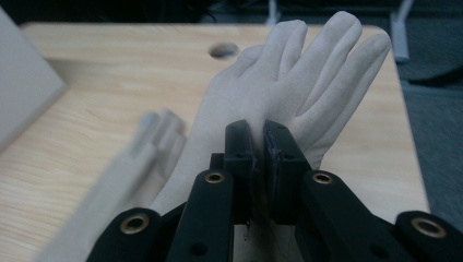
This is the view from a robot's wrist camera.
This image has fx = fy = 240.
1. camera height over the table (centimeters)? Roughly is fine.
22
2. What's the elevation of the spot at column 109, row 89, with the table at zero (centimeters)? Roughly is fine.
0
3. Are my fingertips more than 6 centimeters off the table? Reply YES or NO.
YES
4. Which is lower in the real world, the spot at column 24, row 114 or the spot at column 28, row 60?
spot at column 24, row 114
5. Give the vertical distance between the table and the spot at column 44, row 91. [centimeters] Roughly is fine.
2
